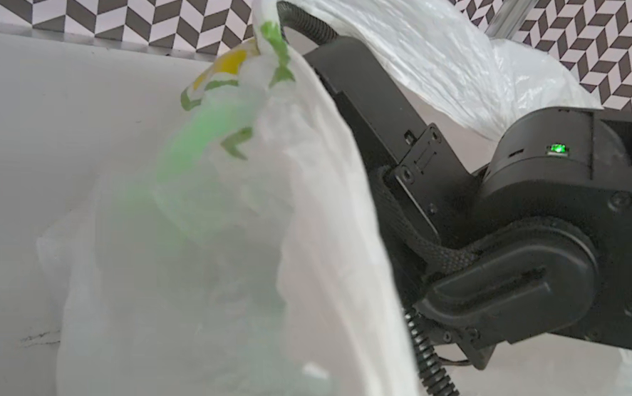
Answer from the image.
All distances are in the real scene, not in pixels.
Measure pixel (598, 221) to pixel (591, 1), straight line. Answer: Around 646 mm.
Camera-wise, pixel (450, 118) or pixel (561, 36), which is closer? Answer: pixel (450, 118)
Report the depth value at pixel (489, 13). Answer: Close to 715 mm.
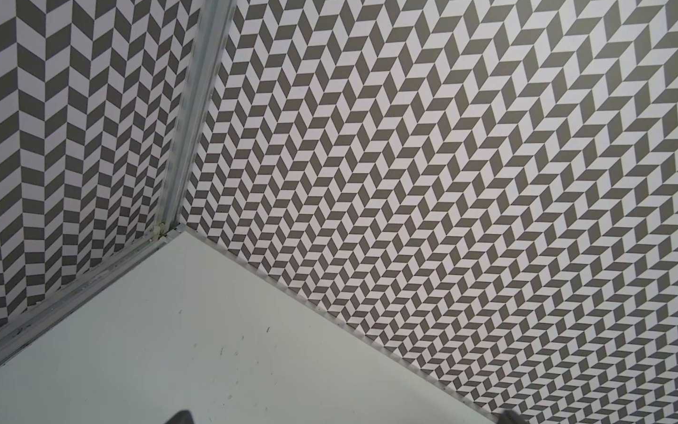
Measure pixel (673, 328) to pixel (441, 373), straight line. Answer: Around 399 mm.
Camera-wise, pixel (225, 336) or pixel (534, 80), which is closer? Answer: pixel (534, 80)
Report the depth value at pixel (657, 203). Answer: Close to 473 mm.
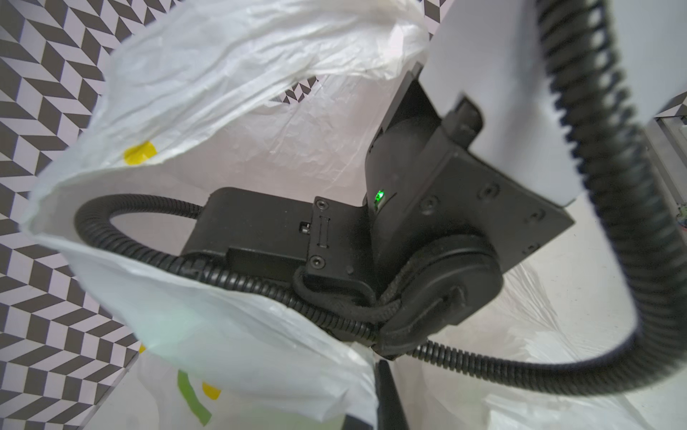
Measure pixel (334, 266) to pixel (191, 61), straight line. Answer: Around 87 mm.
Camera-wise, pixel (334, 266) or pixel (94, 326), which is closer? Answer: pixel (334, 266)
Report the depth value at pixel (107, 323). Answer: Close to 353 mm.
